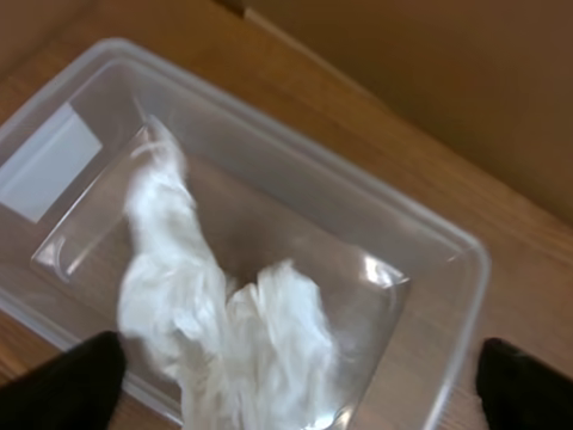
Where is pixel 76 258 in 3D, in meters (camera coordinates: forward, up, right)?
(0.331, -0.037, -0.176)

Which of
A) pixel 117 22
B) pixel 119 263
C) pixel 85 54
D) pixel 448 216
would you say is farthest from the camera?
pixel 117 22

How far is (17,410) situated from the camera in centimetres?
6.2

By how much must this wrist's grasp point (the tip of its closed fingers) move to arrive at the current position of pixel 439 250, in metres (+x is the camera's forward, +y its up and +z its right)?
(0.184, 0.008, 0.110)

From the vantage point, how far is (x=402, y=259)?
0.35 meters

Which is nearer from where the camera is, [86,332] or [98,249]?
[86,332]

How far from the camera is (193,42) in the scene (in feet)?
1.37

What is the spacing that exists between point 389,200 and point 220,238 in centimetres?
15.5

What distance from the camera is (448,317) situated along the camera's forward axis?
1.103 ft

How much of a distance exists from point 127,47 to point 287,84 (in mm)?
169

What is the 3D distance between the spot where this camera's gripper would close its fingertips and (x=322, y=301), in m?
0.24

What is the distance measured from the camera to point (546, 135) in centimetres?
31.7

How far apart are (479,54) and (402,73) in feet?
0.25

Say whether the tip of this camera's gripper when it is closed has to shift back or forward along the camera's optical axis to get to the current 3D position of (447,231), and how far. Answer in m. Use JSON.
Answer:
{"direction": "forward", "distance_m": 0.166}

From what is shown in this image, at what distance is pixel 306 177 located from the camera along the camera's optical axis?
30.9 cm

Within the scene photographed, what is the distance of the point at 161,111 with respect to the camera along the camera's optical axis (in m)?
0.34

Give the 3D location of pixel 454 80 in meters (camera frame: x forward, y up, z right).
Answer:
(0.335, 0.118, 0.148)

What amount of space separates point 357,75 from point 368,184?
18.6 cm

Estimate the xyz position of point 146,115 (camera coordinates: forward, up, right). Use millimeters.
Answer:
(353, 90, -126)

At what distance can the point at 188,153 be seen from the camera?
370 millimetres

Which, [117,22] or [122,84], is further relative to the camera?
[117,22]

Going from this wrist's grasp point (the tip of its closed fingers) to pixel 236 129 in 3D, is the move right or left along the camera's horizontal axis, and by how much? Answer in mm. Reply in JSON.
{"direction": "left", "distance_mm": 41}

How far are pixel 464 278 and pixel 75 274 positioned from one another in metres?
0.30

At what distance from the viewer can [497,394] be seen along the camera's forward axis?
84mm

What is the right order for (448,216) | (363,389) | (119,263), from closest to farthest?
(363,389), (119,263), (448,216)

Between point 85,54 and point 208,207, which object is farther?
point 208,207

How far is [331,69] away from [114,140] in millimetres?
232
